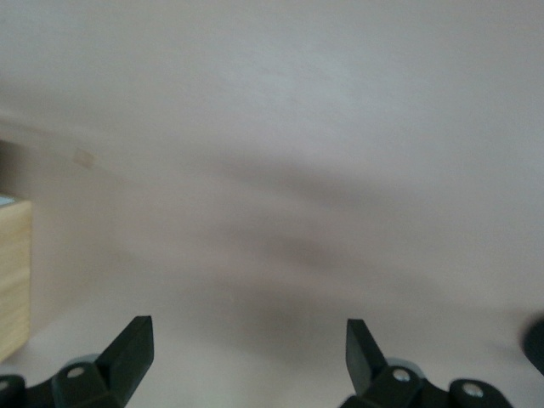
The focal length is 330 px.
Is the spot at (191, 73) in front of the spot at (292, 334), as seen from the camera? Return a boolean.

true

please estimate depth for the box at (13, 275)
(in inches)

19.5

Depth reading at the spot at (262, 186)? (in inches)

18.1

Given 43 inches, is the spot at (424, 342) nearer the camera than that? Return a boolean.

true

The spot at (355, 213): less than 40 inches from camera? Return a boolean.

true

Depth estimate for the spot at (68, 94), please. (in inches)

17.8

